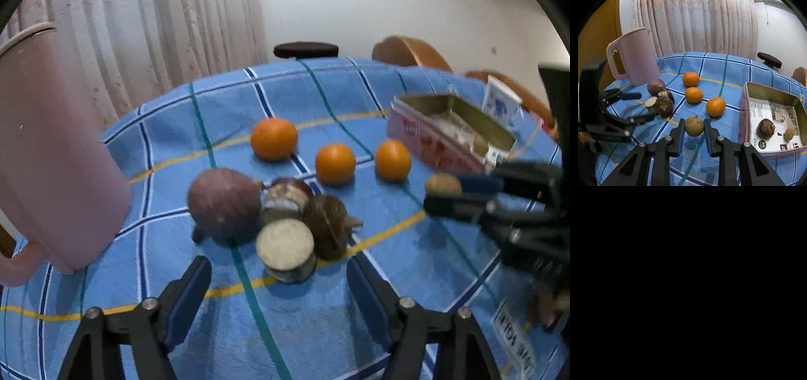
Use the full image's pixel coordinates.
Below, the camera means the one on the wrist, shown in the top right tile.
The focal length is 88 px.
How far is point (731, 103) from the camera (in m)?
0.188
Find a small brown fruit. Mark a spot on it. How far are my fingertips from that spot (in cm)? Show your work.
Where the fingertips would meet: pixel (694, 122), depth: about 12.9 cm
Small brown fruit: pixel (694, 126), depth: about 10.4 cm
Ahead = object depth - fingertip depth = 10.4 - 12.9 = -2.5 cm
Right of the fingertips: about 0.0 cm
Down from the fingertips: about -0.3 cm
Straight-line distance = sqrt(ahead^2 + right^2 + down^2) = sqrt((-2.5)^2 + 0.0^2 + (-0.3)^2) = 2.5 cm
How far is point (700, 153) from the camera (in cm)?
11.6
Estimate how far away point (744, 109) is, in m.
0.138
